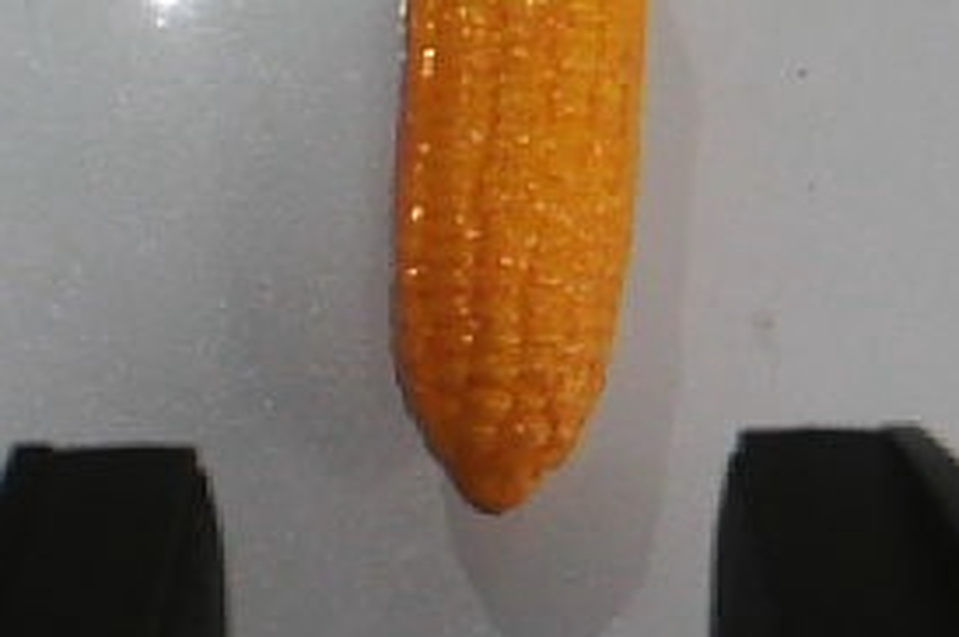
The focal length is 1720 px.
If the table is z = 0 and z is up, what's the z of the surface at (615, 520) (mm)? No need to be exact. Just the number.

0

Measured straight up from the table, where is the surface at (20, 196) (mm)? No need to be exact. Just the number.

0

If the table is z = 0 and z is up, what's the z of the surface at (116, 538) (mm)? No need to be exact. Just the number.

206

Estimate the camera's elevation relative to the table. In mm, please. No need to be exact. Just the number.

302

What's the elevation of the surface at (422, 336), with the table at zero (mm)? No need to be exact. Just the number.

32

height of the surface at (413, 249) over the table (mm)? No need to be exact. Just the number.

35

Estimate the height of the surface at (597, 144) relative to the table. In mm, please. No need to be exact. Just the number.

37

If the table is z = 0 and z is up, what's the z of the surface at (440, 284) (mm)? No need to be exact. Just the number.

37

